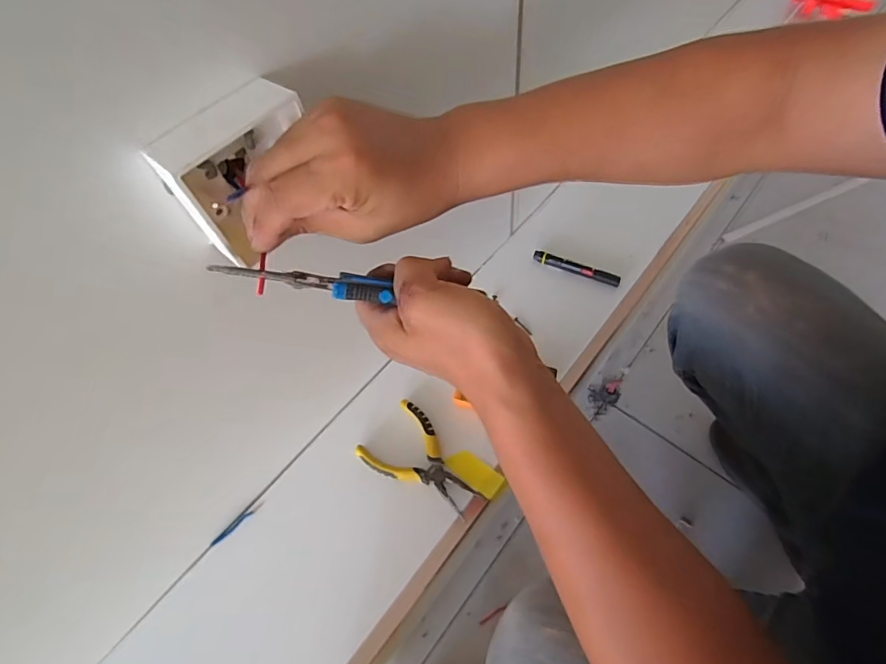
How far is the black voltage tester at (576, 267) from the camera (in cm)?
71.8
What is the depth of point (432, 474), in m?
0.57
